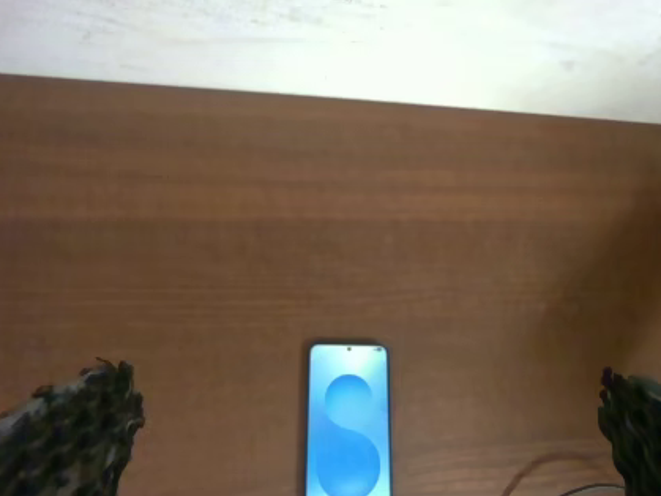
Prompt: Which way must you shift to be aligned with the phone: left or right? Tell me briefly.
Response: Left.

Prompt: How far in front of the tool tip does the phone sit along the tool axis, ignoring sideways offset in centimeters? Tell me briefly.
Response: 27.5 cm or so.

